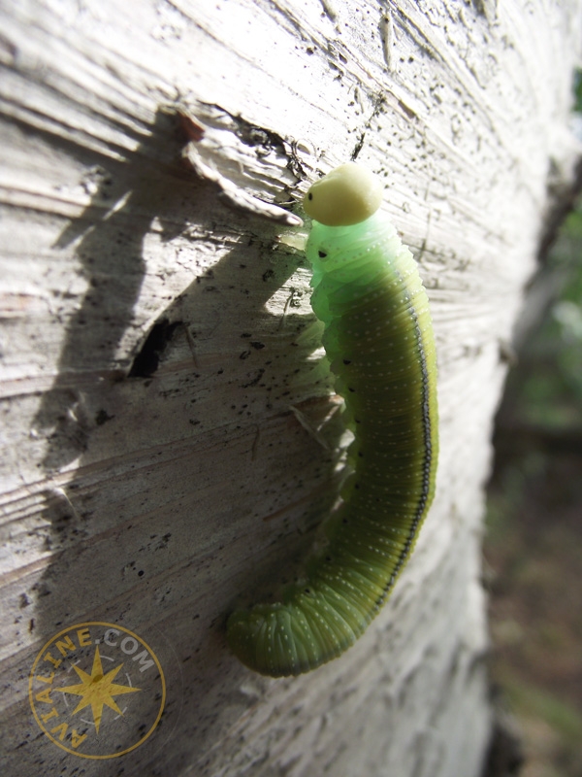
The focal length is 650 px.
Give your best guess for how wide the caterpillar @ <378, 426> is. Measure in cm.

About 0.6 cm across.

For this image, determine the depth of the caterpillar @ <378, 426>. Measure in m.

0.043 m.

